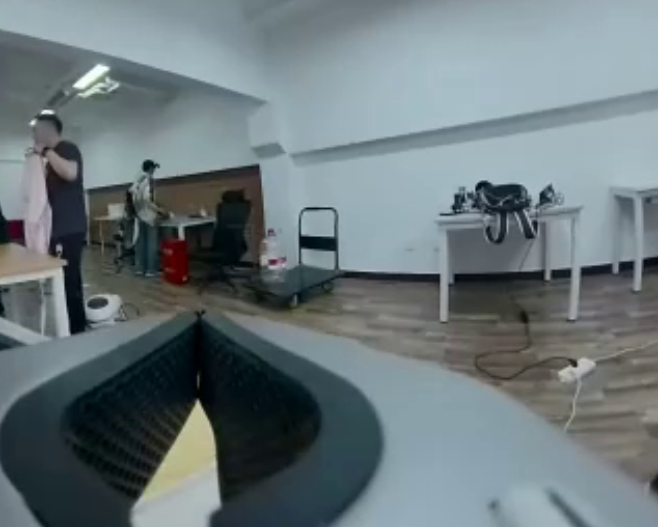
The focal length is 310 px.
the point at (358, 19) depth value = 2.54 m
depth at the point at (52, 281) = 1.15 m
camera-nearest of the point at (492, 123) and the point at (378, 206) = The point at (492, 123)
est. distance the point at (366, 38) to the point at (492, 123) = 1.37 m
estimated depth of the point at (416, 88) = 2.61 m
the point at (366, 38) z distance from camera = 2.58 m
